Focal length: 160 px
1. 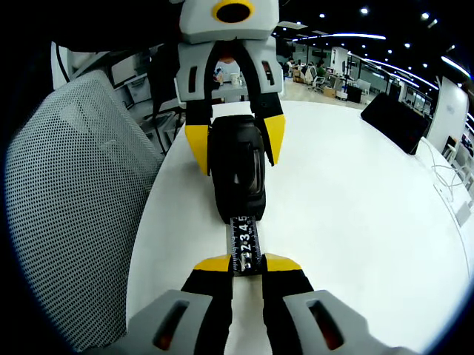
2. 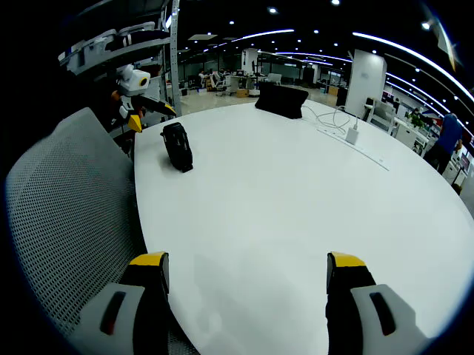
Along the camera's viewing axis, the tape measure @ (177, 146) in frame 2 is 0.29 m out.
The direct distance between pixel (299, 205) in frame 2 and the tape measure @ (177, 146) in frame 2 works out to 0.25 m.
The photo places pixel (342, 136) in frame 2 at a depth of 0.49 m.
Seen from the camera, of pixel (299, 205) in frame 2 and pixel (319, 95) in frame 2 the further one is pixel (319, 95) in frame 2.
